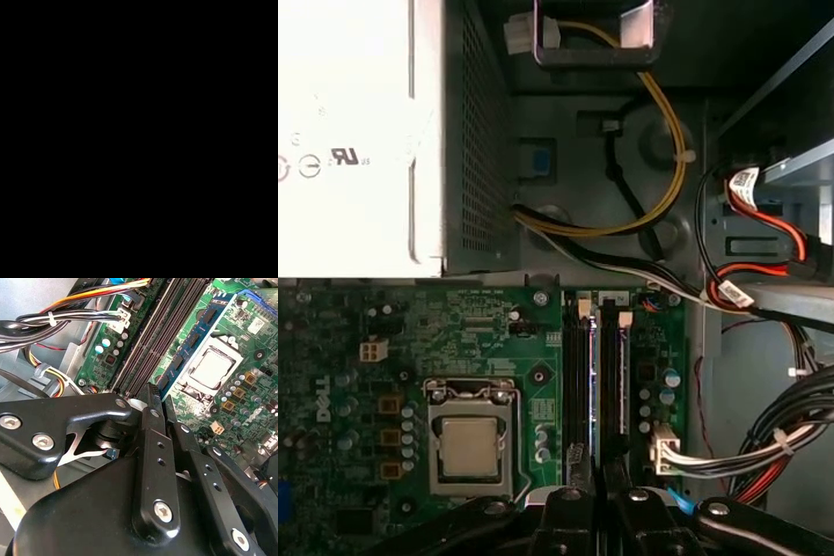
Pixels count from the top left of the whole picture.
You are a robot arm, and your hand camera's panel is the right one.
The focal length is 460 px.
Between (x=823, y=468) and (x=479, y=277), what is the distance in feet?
0.769

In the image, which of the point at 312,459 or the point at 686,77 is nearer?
the point at 686,77

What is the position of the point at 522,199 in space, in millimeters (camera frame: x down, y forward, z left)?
(-44, 263, 19)

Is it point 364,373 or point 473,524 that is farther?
point 364,373

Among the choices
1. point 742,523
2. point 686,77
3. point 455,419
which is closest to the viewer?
point 742,523

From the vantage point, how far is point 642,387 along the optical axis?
0.245m

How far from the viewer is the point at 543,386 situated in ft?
0.831

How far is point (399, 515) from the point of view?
256mm

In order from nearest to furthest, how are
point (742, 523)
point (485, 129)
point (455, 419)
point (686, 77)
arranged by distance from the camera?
point (742, 523)
point (485, 129)
point (686, 77)
point (455, 419)

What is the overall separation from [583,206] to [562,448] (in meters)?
0.135

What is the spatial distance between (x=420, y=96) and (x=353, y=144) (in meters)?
0.020

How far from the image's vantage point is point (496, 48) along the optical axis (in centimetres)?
19.9

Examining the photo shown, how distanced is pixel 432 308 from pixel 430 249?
15.1 cm

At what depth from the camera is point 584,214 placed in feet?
0.858

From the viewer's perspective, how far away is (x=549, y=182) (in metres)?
0.262

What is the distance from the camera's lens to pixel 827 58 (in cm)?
14.1

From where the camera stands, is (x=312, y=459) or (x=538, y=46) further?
(x=312, y=459)

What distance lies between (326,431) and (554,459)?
129 millimetres

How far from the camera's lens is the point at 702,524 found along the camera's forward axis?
0.098m

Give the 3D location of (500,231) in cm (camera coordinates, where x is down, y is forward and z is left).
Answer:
(-2.0, 19.8, 2.3)

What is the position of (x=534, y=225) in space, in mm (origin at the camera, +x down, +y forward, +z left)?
(-27, 238, 11)

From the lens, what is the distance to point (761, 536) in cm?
9.0

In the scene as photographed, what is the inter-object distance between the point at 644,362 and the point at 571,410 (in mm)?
48
